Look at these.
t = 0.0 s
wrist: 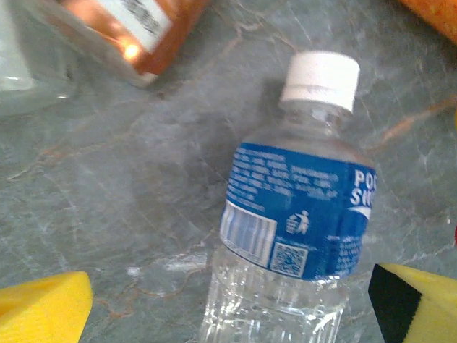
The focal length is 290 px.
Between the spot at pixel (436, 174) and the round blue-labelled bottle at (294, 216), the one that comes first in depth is the round blue-labelled bottle at (294, 216).
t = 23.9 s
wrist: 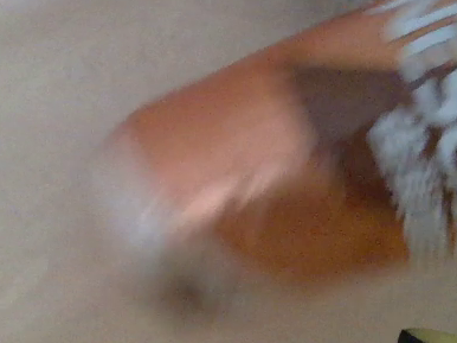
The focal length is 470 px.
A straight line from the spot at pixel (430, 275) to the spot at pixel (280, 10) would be 0.17 m long.
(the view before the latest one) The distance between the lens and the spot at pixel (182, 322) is 0.17 m.
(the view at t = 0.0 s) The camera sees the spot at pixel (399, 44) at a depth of 0.16 m.
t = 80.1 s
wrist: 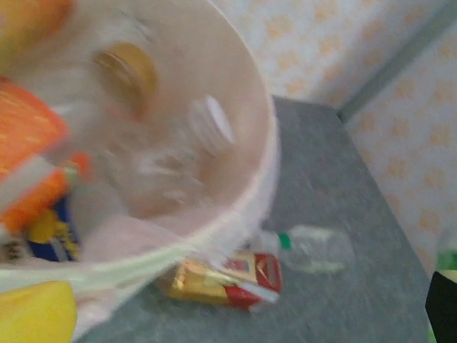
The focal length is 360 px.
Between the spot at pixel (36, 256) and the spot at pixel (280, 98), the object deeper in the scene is the spot at pixel (280, 98).
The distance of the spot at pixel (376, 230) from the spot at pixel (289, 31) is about 0.43 m.
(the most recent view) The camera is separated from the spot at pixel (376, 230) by 0.72 m.
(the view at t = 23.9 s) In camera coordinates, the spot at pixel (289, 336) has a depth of 0.24 m.
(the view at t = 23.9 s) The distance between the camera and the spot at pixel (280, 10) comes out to 0.27 m.
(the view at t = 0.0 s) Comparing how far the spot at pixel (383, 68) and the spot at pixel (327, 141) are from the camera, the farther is the spot at pixel (383, 68).
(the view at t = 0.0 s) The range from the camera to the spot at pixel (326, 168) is 0.10 m.
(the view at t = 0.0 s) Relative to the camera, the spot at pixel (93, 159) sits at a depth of 0.16 m.
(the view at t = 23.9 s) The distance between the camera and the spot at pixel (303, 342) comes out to 0.24 m.
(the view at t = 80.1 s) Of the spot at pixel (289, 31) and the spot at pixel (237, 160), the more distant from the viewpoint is the spot at pixel (289, 31).
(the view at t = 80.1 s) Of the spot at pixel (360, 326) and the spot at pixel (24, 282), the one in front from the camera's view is the spot at pixel (24, 282).
